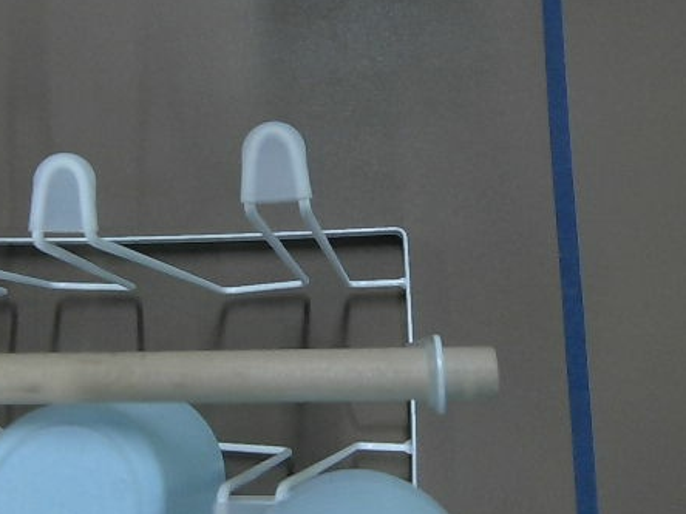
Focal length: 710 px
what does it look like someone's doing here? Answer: probably loading or unloading a rack
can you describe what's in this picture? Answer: a white wire rack with rubber-tipped prongs sits on a grey-brown surface, with a wooden rod across it, light blue rounded items at the bottom and a blue strip on the right.
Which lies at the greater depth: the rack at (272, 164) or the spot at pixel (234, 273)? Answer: The spot at pixel (234, 273)
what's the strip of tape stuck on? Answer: the grey-brown surface
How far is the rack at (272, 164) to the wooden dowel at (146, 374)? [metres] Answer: 0.070 m
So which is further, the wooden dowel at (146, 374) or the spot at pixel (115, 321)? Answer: The spot at pixel (115, 321)
